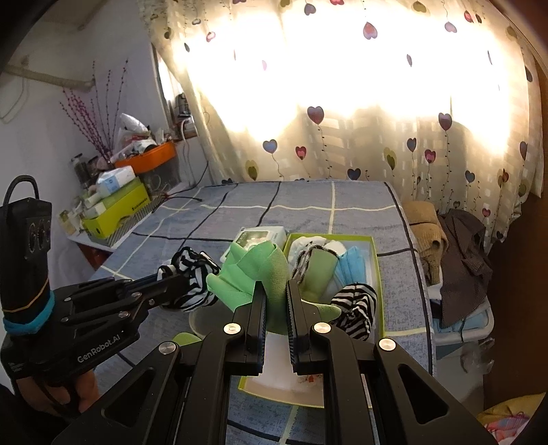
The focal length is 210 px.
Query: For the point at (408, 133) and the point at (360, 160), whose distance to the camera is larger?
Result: The point at (360, 160).
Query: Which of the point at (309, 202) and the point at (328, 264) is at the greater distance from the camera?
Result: The point at (309, 202).
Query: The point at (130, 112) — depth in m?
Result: Approx. 0.735 m.
